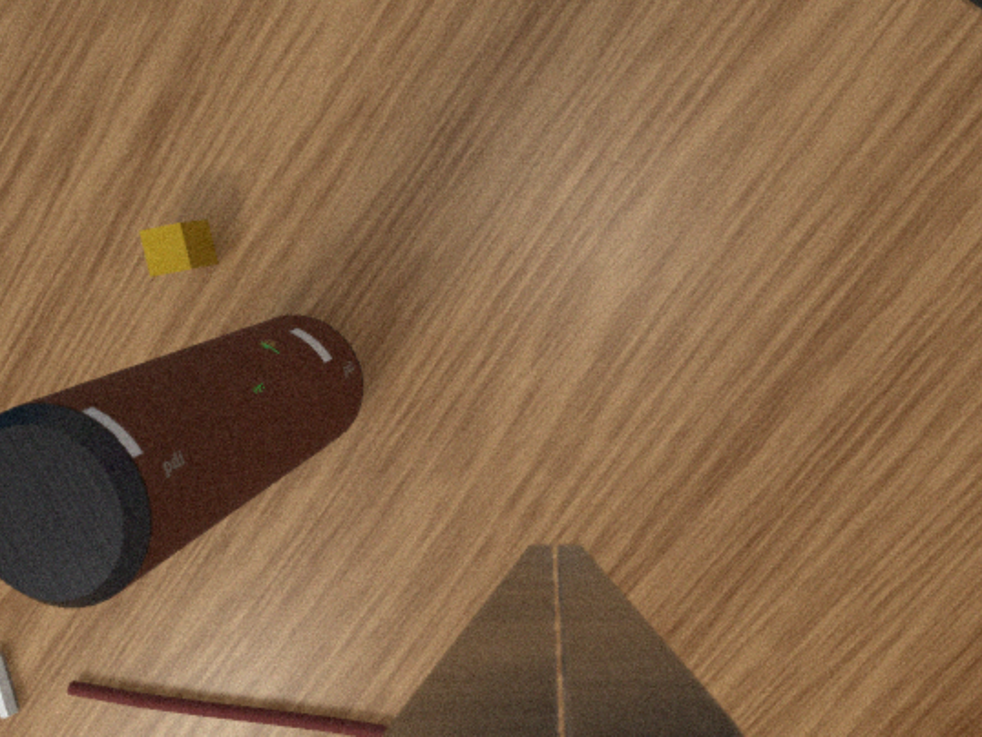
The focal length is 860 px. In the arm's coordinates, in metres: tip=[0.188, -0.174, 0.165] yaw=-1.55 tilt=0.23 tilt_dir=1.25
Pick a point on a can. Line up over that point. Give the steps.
Can: pixel (154, 456)
Spot straight below the gripper: (662, 310)
Offset right in the picture: about -0.115 m
Offset up in the picture: about -0.021 m
Picture right, in the arm's axes = (cos(yaw), sin(yaw)) = (cos(-1.55), sin(-1.55)) = (0.021, -1.000)
Picture up, in the arm's axes = (-sin(yaw), cos(yaw)) = (1.000, 0.021)
Move = offset right * picture right + offset up * picture up = -0.115 * (0.021, -1.000) + (-0.021) * (1.000, 0.021) = (-0.023, 0.115) m
New position = tip + move = (0.188, -0.174) + (-0.023, 0.115) = (0.165, -0.059) m
Distance to move = sqrt((-0.023)^2 + 0.115^2) = 0.117 m
Lined up before the move (within 0.02 m)? 0.117 >= 0.02, so no
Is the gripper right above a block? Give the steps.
Block: pixel (177, 247)
Spot straight below the gripper: (662, 310)
Offset right in the picture: about -0.179 m
Offset up in the picture: about 0.020 m
Picture right, in the arm's axes = (cos(yaw), sin(yaw)) = (cos(-1.55), sin(-1.55)) = (0.021, -1.000)
Picture up, in the arm's axes = (-sin(yaw), cos(yaw)) = (1.000, 0.021)
Move = offset right * picture right + offset up * picture up = -0.179 * (0.021, -1.000) + 0.020 * (1.000, 0.021) = (0.016, 0.179) m
New position = tip + move = (0.188, -0.174) + (0.016, 0.179) = (0.204, 0.005) m
Distance to move = sqrt(0.016^2 + 0.179^2) = 0.180 m
Lined up (within 0.02 m)? 0.180 >= 0.02, so no
